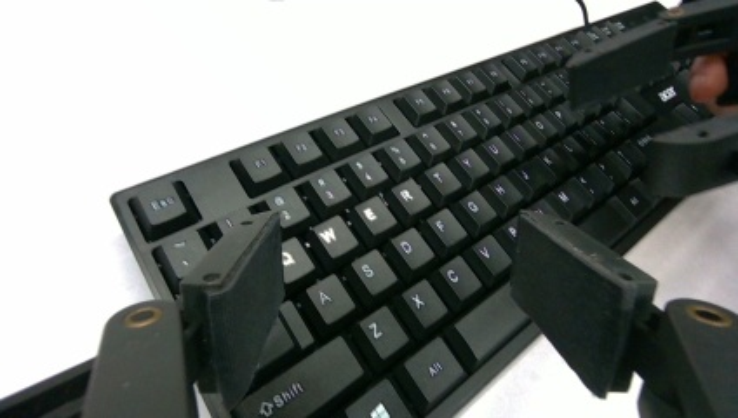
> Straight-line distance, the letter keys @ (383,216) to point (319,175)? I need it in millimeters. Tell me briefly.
A straight line from the letter keys @ (383,216) to point (319,175) would be 31 mm long.
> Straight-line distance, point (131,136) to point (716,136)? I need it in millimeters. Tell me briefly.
A straight line from point (131,136) to point (716,136) would be 217 mm long.
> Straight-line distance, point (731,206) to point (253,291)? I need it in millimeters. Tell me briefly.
A straight line from point (731,206) to point (253,291) would be 298 mm long.
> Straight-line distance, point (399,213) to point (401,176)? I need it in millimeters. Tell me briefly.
A straight line from point (399,213) to point (401,176) would be 18 mm long.
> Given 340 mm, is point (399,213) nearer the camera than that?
yes
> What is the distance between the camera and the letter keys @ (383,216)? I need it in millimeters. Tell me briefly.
The letter keys @ (383,216) lies at roughly 151 mm from the camera.
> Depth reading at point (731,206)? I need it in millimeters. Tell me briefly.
Point (731,206) has a depth from the camera of 237 mm.
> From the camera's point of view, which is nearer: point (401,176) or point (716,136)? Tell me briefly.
Of point (401,176) and point (716,136), nearest the camera position is point (716,136).
